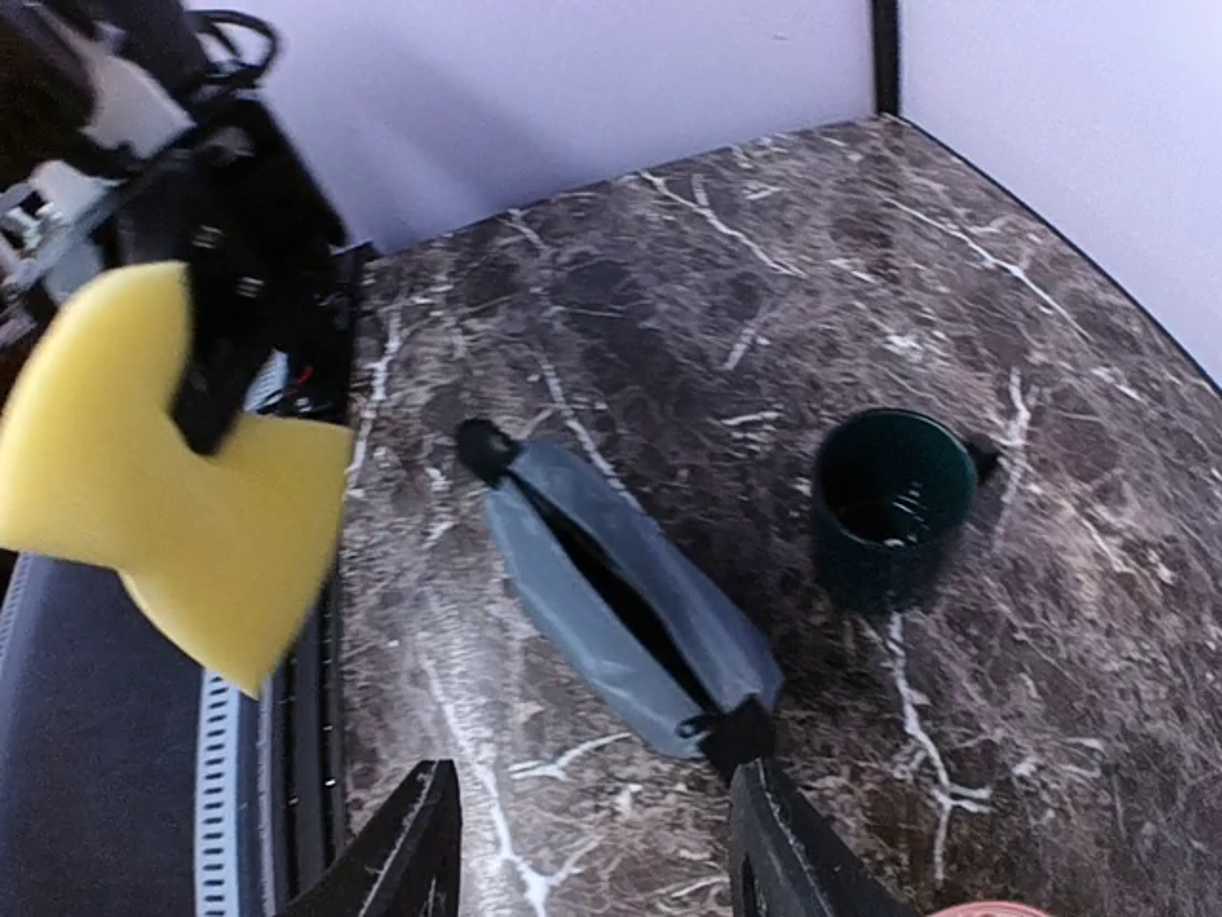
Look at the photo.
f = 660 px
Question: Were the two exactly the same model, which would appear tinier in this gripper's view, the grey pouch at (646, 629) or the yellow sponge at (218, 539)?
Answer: the grey pouch

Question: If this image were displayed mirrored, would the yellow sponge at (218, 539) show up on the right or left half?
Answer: right

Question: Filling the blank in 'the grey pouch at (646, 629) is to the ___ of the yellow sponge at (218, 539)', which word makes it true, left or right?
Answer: right

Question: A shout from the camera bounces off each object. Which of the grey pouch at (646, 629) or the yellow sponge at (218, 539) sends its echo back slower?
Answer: the grey pouch

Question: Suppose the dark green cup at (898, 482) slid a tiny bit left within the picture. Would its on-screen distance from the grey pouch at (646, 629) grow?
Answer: no

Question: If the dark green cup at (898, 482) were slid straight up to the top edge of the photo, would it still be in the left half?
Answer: no

